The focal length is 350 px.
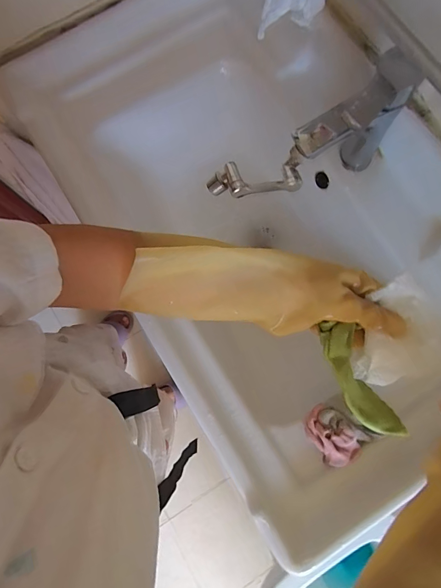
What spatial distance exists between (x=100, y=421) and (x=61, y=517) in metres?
0.10

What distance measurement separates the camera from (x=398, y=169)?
587 mm

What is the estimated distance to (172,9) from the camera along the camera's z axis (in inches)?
22.44

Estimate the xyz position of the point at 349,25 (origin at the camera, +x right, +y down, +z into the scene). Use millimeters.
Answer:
(173, -359, 471)

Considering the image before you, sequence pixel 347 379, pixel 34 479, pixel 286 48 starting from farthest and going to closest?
pixel 286 48
pixel 347 379
pixel 34 479

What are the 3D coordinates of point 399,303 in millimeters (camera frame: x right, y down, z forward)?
(176, 10, 347)

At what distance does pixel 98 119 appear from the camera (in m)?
0.56

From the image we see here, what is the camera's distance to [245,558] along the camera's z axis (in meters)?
1.12

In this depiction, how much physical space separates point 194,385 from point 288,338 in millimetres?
146

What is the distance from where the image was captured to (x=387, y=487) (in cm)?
41.6

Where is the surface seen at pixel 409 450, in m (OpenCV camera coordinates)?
(0.233, 0.193, 0.433)

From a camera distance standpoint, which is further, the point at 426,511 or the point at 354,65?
the point at 354,65

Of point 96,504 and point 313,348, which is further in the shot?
point 313,348

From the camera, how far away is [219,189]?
45.3 centimetres

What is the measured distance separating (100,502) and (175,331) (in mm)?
238

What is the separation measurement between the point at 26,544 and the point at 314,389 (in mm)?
367

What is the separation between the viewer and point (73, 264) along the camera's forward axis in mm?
270

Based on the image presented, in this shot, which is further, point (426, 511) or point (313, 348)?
point (313, 348)

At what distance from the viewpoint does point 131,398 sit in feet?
1.48

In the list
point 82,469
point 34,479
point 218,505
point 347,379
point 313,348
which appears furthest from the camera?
point 218,505

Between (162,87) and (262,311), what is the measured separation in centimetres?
43.1

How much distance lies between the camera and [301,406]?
47.5 centimetres

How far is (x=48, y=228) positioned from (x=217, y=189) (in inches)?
9.35
